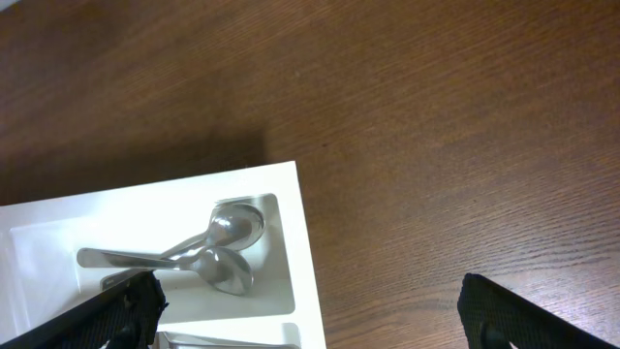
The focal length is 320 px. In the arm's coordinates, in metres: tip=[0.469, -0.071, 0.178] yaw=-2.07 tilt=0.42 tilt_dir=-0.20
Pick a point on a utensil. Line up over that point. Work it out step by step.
Utensil: at (235, 229)
Where the gripper would land: (335, 208)
Offset right in the image ≈ -0.085 m
Offset up in the image ≈ -0.018 m
Image right, in the arm's axes = (cos(yaw), sin(yaw)) = (cos(-2.07), sin(-2.07)) = (-0.479, -0.878)
Image up, in the arm's axes = (-sin(yaw), cos(yaw)) = (0.878, -0.479)
Move = offset right · image right + offset up · image up = -0.085 · (-0.479, -0.878) + (-0.018) · (0.878, -0.479) = (0.025, 0.083) m
Goal = tip + move = (0.469, -0.071) + (0.025, 0.083) = (0.494, 0.012) m
Length of the move = √(0.025² + 0.083²) = 0.087 m
Already lined up (within 0.02 m)? 0.087 ≥ 0.02, so no
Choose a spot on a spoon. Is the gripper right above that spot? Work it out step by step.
Spoon: at (220, 266)
Where the gripper would land: (335, 208)
Offset right in the image ≈ -0.100 m
Offset up in the image ≈ -0.051 m
Image right, in the arm's axes = (cos(yaw), sin(yaw)) = (cos(-2.07), sin(-2.07)) = (-0.479, -0.878)
Image up, in the arm's axes = (-sin(yaw), cos(yaw)) = (0.878, -0.479)
Move = offset right · image right + offset up · image up = -0.100 · (-0.479, -0.878) + (-0.051) · (0.878, -0.479) = (0.003, 0.112) m
Goal = tip + move = (0.469, -0.071) + (0.003, 0.112) = (0.472, 0.041) m
Length of the move = √(0.003² + 0.112²) = 0.112 m
Lined up (within 0.02 m)? 0.112 ≥ 0.02, so no
